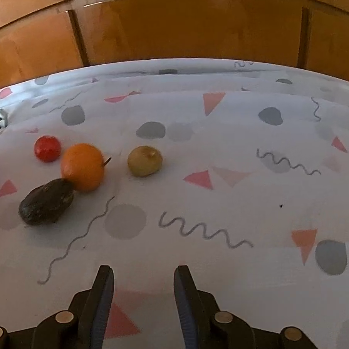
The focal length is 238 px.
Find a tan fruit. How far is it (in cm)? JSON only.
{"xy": [144, 160], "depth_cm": 18.9}
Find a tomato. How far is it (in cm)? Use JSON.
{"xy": [47, 148], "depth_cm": 21.8}
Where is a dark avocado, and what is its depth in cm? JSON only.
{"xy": [46, 202], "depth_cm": 15.0}
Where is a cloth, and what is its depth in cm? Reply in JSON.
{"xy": [264, 209], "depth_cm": 16.0}
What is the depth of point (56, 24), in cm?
29.7
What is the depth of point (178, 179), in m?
0.192
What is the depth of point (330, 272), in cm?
11.9
